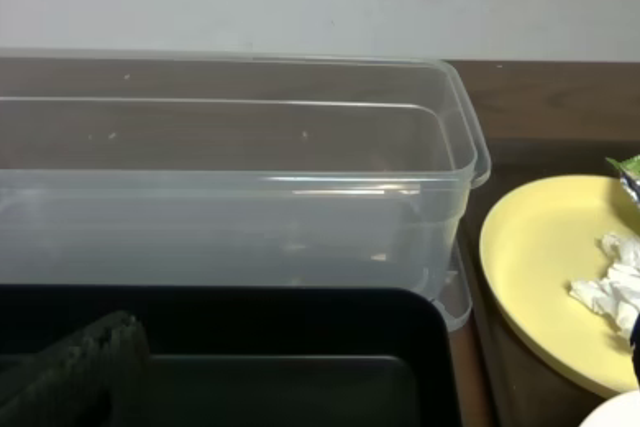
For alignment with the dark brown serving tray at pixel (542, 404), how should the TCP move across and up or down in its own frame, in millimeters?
It's 76 mm to the right and 152 mm down in the gripper's frame.
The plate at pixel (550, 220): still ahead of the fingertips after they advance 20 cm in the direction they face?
yes
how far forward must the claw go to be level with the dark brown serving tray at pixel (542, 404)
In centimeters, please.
10.6 cm.
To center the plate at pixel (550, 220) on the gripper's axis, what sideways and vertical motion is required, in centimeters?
To center the plate at pixel (550, 220) on the tool axis, the gripper moves 11.2 cm to the right and 13.3 cm down.
